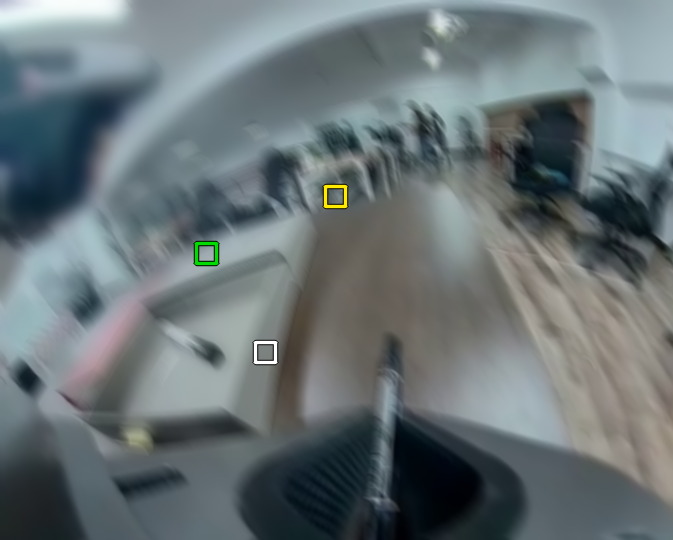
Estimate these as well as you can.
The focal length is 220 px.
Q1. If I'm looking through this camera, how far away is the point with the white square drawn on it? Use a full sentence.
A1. Looking through the camera, the point with the white square drawn on it is about 16.3 cm away.

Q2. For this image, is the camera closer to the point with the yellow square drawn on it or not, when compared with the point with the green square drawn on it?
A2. No

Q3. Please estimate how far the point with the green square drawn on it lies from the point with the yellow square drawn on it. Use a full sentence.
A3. A straight line from the point with the green square drawn on it to the point with the yellow square drawn on it would be 348.1 cm long.

